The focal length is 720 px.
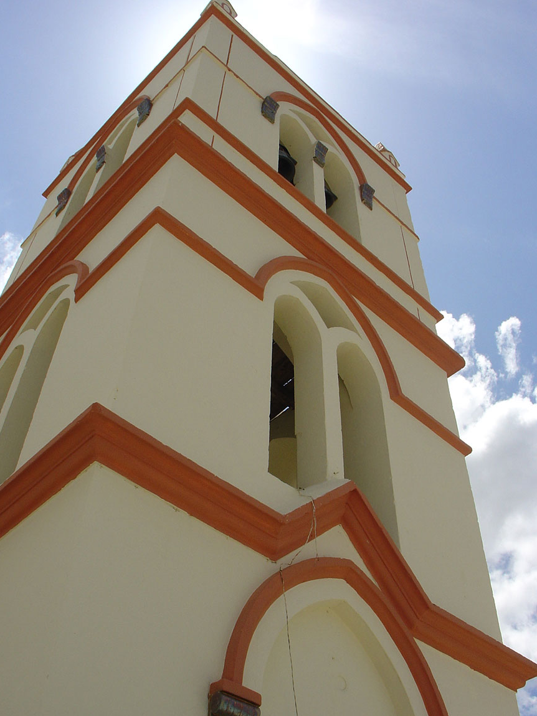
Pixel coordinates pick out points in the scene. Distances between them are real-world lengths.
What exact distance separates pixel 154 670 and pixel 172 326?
2114 mm

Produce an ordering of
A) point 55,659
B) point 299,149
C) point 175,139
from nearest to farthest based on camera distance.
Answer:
point 55,659 → point 175,139 → point 299,149

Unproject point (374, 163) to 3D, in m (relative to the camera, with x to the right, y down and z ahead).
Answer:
(1.53, -2.83, 10.42)

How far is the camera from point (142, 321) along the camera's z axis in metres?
4.35

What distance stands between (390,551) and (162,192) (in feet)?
10.2

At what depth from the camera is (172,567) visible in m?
3.42

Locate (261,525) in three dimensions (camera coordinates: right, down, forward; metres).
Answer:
(-0.04, 0.91, 3.88)

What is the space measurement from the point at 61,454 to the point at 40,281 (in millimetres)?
4201

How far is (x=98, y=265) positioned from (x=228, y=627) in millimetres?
3018

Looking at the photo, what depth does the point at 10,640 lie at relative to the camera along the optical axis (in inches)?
124

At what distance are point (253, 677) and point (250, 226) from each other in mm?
3769

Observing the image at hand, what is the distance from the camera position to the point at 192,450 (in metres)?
3.97

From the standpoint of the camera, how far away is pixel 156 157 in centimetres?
604

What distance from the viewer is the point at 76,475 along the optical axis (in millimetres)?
3523

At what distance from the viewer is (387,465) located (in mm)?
5468

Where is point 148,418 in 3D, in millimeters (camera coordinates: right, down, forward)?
(-652, 331, 3894)

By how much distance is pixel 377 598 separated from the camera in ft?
14.2

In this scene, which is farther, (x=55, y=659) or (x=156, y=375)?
(x=156, y=375)

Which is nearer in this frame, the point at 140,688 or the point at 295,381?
the point at 140,688

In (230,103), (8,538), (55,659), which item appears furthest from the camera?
(230,103)

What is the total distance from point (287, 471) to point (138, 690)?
4.26 m

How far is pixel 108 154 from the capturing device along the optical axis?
912cm
